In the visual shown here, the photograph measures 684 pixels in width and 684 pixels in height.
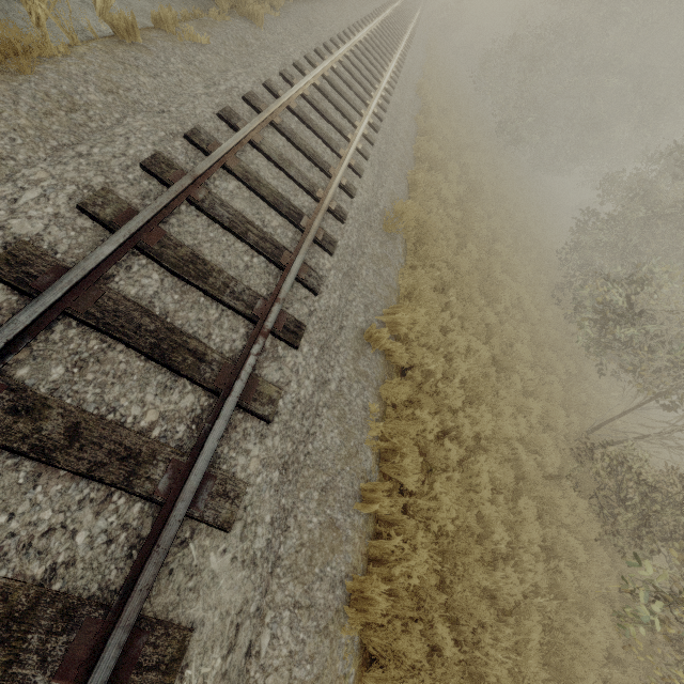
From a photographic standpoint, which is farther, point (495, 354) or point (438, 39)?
point (438, 39)

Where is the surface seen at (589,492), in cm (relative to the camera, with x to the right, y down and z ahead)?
(584, 354, 807)

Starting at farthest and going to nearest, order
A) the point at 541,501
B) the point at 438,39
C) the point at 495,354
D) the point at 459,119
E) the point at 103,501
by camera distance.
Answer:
the point at 438,39, the point at 459,119, the point at 495,354, the point at 541,501, the point at 103,501

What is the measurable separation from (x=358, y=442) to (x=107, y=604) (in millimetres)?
2709

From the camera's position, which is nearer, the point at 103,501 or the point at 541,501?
the point at 103,501

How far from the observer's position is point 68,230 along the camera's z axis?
3.03m

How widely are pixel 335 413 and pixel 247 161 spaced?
12.8 feet

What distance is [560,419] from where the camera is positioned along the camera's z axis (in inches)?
358

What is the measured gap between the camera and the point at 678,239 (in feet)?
43.5

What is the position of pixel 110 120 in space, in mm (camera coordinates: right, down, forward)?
(-2733, -2619, 4039)

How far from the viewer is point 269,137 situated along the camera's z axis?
19.1ft

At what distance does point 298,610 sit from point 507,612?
13.9 ft

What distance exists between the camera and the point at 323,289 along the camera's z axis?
4.89 metres

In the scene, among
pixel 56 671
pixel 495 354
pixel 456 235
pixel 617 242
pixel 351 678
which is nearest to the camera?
pixel 56 671

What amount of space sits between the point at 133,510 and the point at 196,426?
734 mm

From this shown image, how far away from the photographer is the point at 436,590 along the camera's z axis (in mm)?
4484

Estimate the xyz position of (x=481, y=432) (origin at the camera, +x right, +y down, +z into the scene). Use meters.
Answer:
(2.54, 1.65, 6.23)

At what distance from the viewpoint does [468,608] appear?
4730mm

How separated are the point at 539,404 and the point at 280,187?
733 centimetres

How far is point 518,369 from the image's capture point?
9.02 meters

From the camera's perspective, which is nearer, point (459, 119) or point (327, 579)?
point (327, 579)

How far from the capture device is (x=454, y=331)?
7.32 metres
